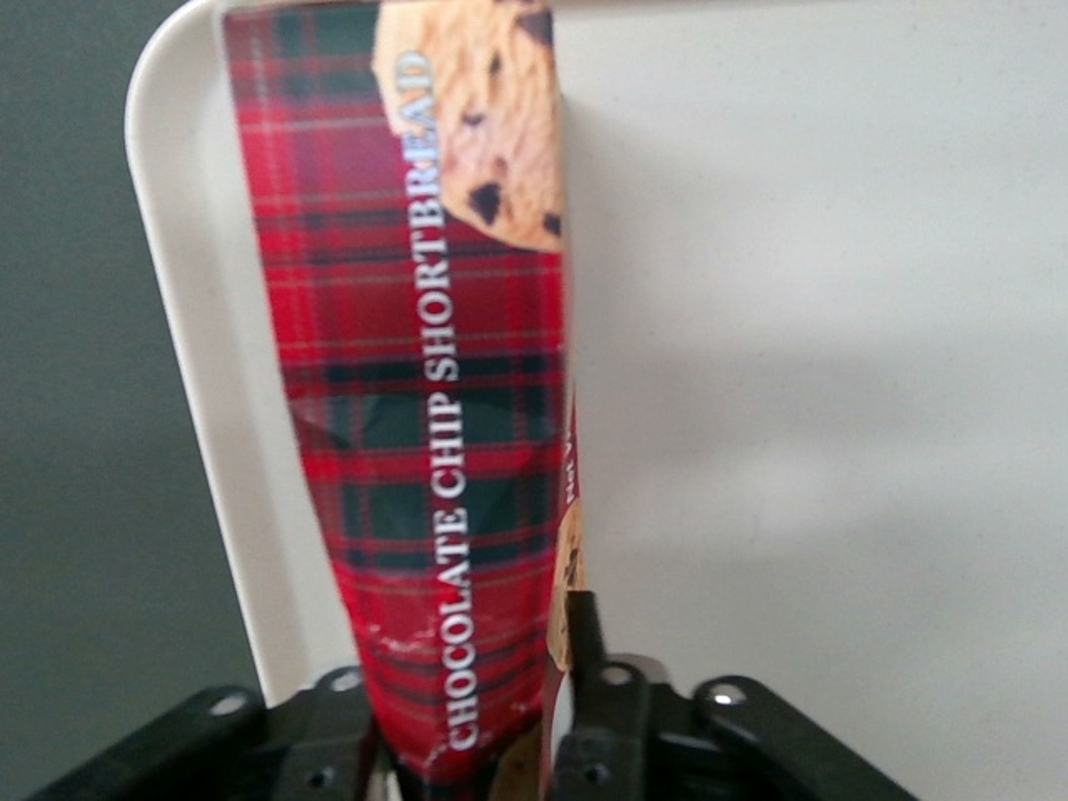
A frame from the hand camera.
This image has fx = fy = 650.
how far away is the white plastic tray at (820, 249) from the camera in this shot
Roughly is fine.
7in.
